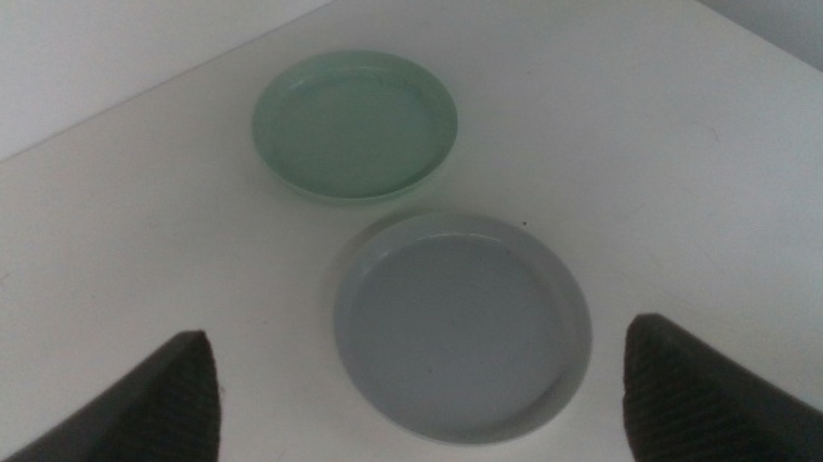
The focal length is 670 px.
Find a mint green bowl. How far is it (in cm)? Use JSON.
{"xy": [355, 111], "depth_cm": 67.6}
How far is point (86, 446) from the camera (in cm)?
8.0
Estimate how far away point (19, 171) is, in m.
0.613
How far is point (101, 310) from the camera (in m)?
0.520
